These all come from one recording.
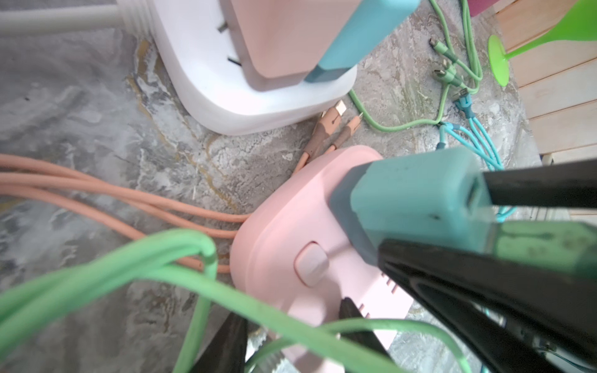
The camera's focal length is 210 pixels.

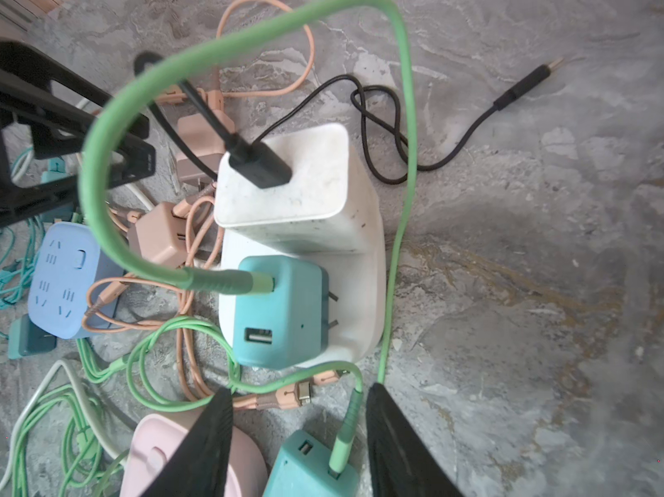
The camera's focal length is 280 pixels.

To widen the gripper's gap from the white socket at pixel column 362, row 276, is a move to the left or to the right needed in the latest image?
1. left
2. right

1

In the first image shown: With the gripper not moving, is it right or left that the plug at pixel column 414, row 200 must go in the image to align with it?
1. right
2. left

2

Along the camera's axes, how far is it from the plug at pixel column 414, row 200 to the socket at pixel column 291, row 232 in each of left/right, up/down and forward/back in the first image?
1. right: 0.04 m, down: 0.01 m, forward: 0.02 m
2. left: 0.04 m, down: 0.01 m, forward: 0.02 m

2

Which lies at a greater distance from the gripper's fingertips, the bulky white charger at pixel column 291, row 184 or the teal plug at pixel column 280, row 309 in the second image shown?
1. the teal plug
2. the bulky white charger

2

